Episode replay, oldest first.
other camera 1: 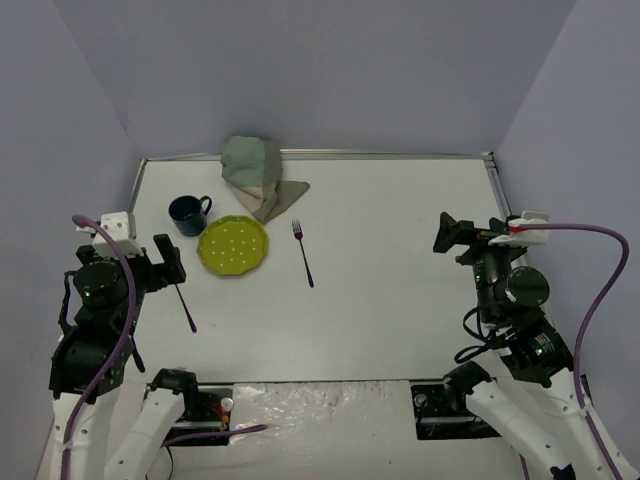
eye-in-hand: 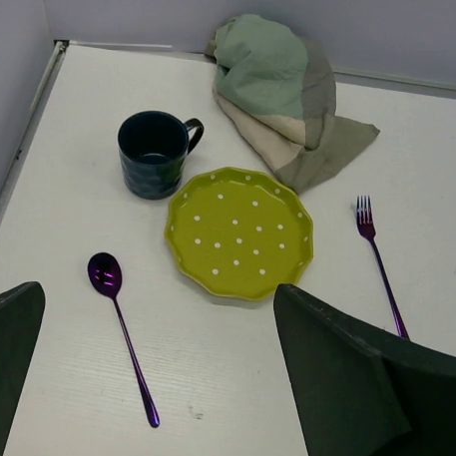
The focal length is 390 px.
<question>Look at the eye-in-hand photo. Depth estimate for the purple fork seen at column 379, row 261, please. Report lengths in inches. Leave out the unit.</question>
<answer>20.0</answer>
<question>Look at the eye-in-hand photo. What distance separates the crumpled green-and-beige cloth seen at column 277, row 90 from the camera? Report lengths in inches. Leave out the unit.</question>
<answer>22.0</answer>
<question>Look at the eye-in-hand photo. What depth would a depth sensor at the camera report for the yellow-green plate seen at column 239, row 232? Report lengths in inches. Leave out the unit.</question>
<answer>20.2</answer>
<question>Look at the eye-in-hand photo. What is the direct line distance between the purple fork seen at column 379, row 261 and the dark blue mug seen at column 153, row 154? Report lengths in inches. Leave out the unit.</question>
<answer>13.2</answer>
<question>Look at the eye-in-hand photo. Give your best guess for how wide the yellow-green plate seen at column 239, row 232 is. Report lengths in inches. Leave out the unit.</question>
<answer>7.4</answer>
